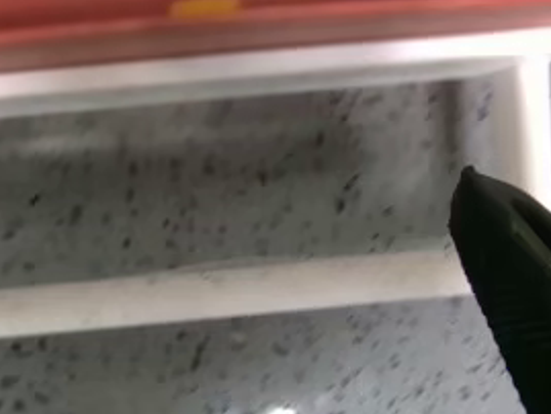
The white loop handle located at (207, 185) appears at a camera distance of 17.5 centimeters.
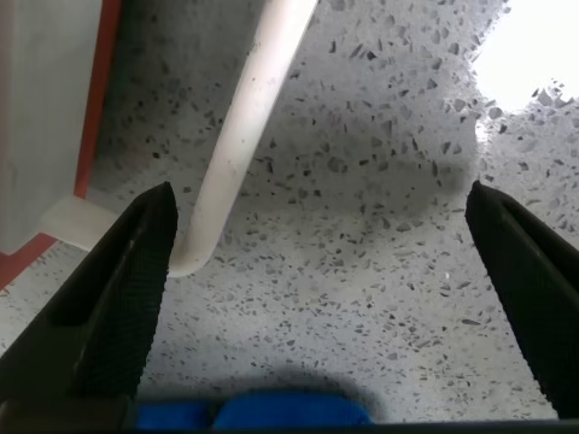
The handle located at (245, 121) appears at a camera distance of 9.7 centimeters.
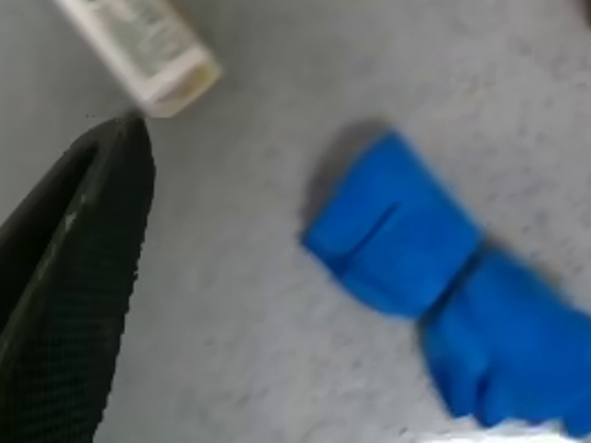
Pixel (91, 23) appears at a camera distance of 36.4 centimeters.
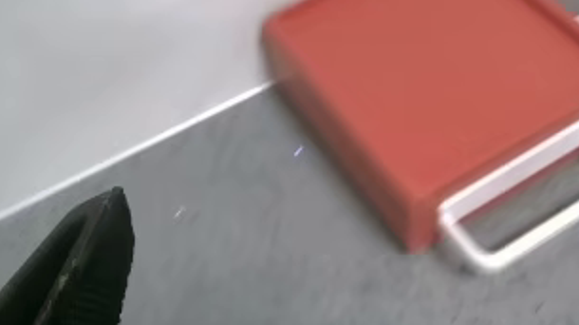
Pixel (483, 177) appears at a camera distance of 41.4 centimeters.
